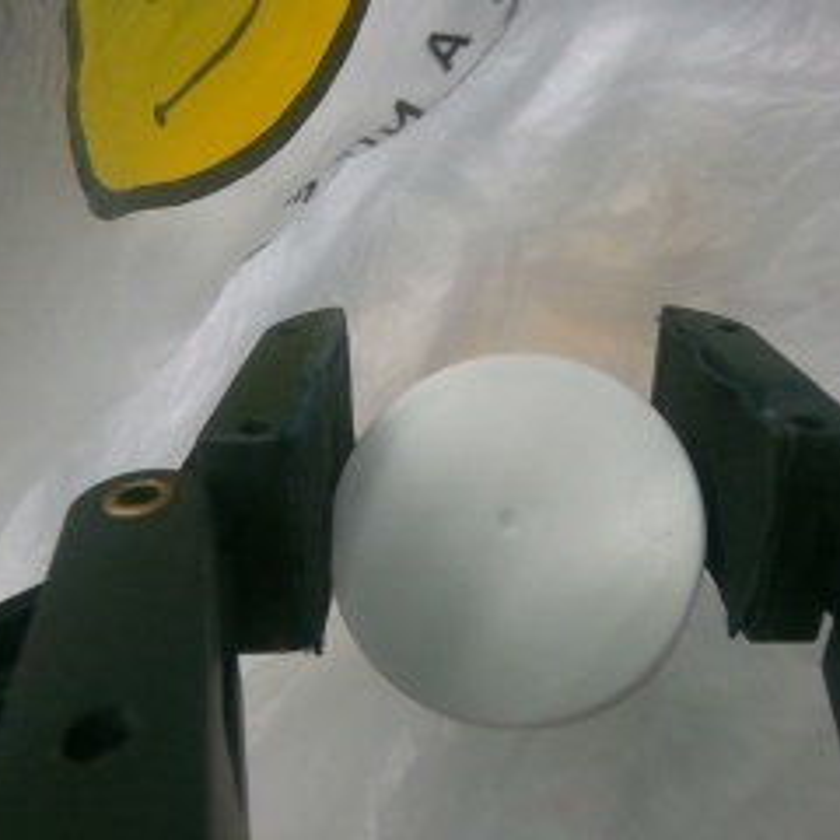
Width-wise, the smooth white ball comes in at 2 in.
